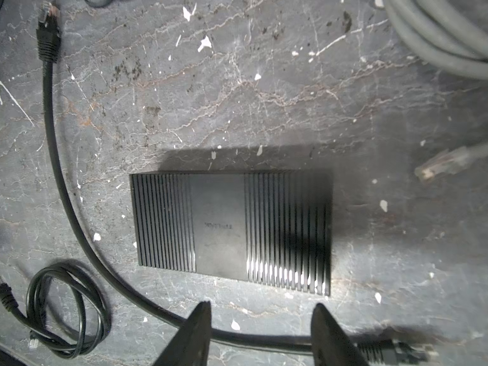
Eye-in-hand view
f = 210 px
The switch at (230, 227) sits 0.053 m from the gripper's fingertips.
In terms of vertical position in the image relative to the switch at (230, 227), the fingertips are further down.
